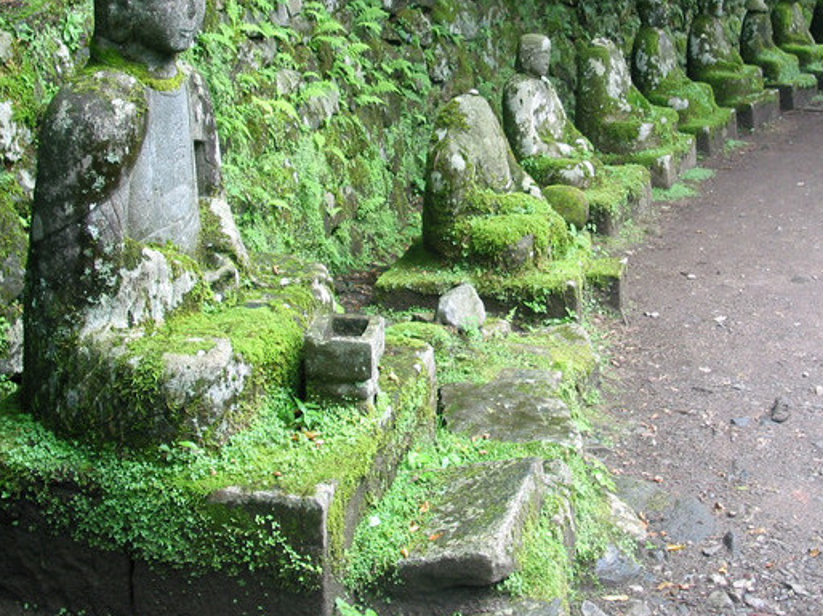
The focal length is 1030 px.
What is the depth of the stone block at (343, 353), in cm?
337.7
